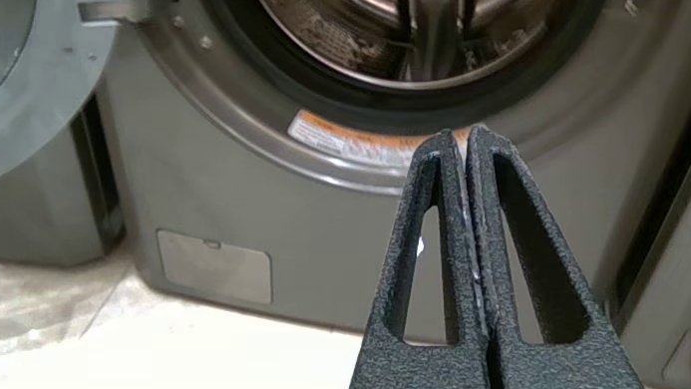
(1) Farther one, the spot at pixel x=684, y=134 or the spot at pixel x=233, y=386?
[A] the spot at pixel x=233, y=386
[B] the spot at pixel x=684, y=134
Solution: A
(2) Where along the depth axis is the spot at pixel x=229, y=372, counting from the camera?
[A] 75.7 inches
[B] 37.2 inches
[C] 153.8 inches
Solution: B
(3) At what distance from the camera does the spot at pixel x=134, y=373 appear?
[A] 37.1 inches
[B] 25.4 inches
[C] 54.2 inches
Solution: A
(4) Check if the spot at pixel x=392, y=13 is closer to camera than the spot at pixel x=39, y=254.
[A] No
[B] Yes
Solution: A
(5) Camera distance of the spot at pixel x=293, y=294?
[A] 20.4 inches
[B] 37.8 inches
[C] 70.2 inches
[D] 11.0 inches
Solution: B
